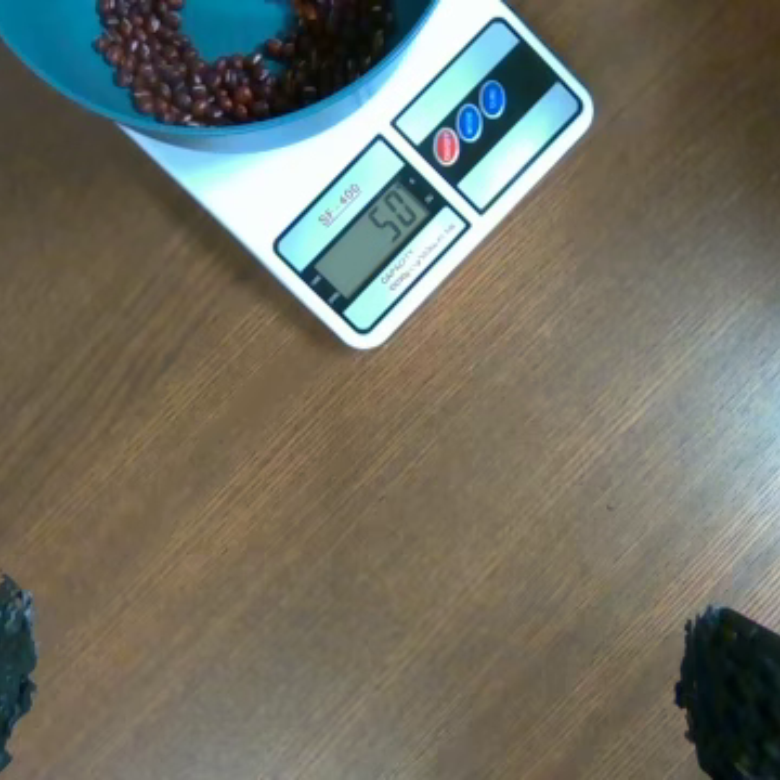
How far are the gripper fingertips from the scale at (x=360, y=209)?
Options: 23.4 cm | 47.2 cm
23.4 cm
In the direction the fingers point, how far is the teal bowl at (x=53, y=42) ahead of the jaws?
Options: 44.7 cm | 20.6 cm | 9.5 cm
20.6 cm
Figure out whether the teal bowl lies left or right of the hand.
Options: right | left
left
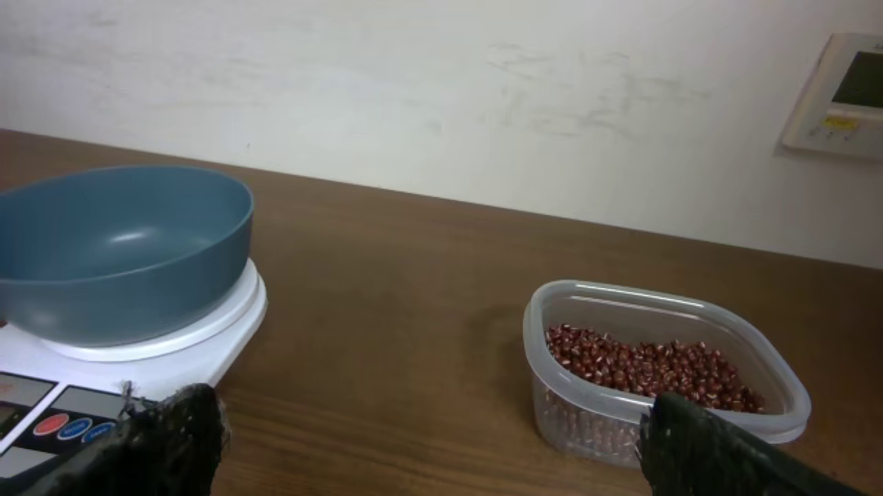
How far are the gripper fingertips from the bowl at (x=127, y=236)?
Options: 22.4 cm | 59.7 cm | 36.6 cm
36.6 cm
In the direction the fingers point, how far is the scale at (x=62, y=379) ahead of the jaws?
Options: 21.4 cm | 13.8 cm
13.8 cm
Figure out whether the scale at (x=62, y=379) lies left or right of the hand.
Options: left | right
left
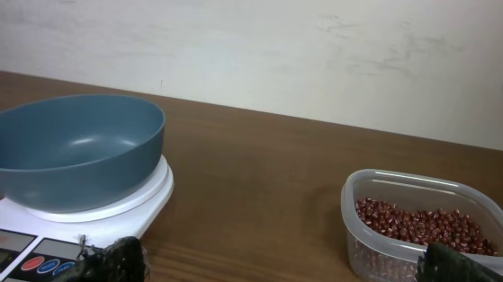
How far are the gripper fingertips from the bowl at (x=81, y=140)?
Options: 36.6 cm | 56.6 cm
36.6 cm
In the direction the fingers point, how far is the scale at (x=40, y=233) ahead of the jaws?
Options: 13.8 cm | 21.7 cm
13.8 cm
Figure out whether the red round button lies left or right of the hand.
Options: right | left
left
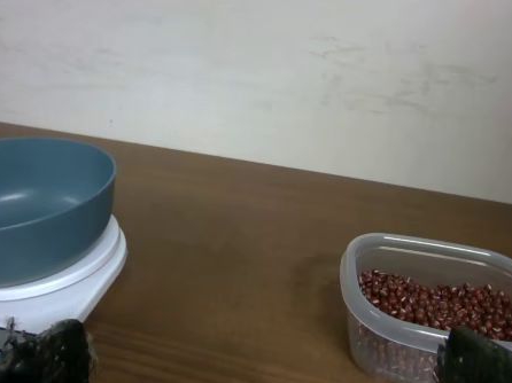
How far are the gripper fingertips from the bowl at (x=10, y=196)?
Options: 36.5 cm | 11.4 cm | 16.8 cm | 24.8 cm
36.5 cm
